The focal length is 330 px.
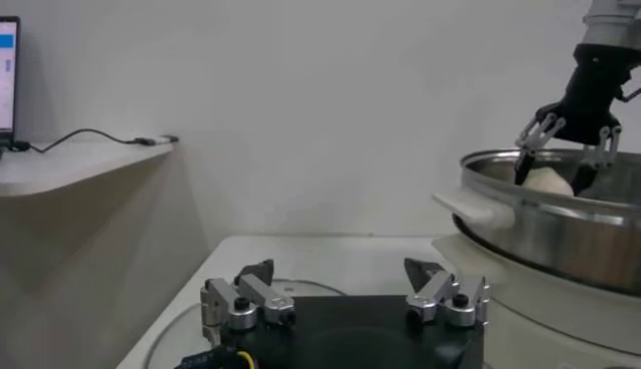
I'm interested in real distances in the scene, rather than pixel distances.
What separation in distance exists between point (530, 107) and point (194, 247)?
773 mm

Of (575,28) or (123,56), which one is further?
(123,56)

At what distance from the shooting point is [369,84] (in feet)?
2.101

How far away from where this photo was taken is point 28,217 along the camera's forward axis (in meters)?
0.760

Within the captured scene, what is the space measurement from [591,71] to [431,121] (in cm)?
28.9

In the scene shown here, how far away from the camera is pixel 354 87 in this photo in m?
0.644

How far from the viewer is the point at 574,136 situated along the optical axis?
0.412m

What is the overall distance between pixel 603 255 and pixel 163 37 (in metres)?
0.743

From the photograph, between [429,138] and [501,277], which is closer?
[501,277]

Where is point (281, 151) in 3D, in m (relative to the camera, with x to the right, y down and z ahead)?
(-0.087, -0.074, 0.691)

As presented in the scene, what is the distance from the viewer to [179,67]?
2.144 feet

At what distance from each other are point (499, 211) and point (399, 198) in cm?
39.8

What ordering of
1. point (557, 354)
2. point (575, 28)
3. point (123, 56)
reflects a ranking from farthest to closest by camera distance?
1. point (123, 56)
2. point (575, 28)
3. point (557, 354)

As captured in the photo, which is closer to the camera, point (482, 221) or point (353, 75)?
point (482, 221)

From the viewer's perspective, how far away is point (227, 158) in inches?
27.64

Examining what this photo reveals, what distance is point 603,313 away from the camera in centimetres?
27.1

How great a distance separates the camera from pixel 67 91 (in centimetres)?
68.1

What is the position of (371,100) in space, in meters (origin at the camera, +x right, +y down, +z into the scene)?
(0.093, -0.171, 0.649)

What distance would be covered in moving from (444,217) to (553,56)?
1.194ft

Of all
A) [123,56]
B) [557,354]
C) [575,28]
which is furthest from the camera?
[123,56]

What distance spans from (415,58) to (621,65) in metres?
0.318

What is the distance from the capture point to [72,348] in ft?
2.856

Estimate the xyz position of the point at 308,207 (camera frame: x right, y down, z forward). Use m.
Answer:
(-0.032, 0.043, 0.723)
